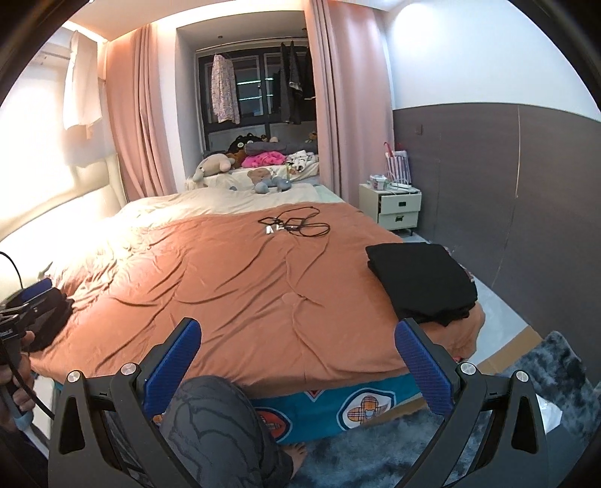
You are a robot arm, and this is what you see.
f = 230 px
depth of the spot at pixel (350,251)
23.5 in.
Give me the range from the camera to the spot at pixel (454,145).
51.4 in.
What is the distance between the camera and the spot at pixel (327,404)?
14.3 in.
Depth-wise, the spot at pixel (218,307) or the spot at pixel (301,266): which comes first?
The spot at pixel (218,307).
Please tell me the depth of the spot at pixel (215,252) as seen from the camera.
25.0 in.
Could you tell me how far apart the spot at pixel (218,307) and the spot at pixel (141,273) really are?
12.7 in.
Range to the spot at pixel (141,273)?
22.0 in.
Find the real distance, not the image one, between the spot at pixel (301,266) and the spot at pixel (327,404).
12.1 in.
